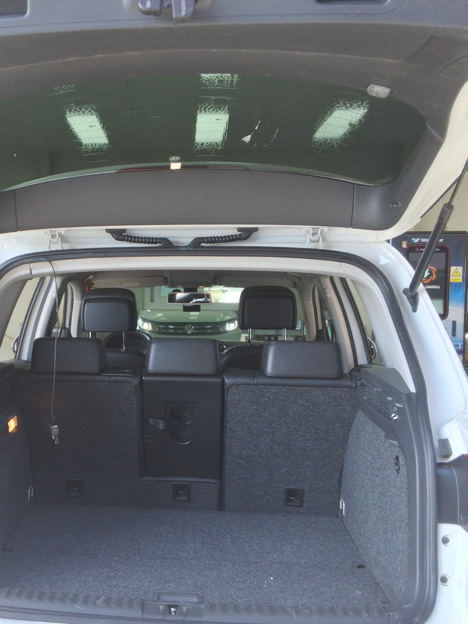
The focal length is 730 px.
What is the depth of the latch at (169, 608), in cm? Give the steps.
Edges: (142, 604), (203, 608)
Actual size ~ 13.4 cm
Size in pixels = sqrt((203 - 142)**2 + (608 - 604)**2) = 61 px
Distance = focal length * actual size / size in pixels = 730 * 13.4 / 61 = 160.4 cm
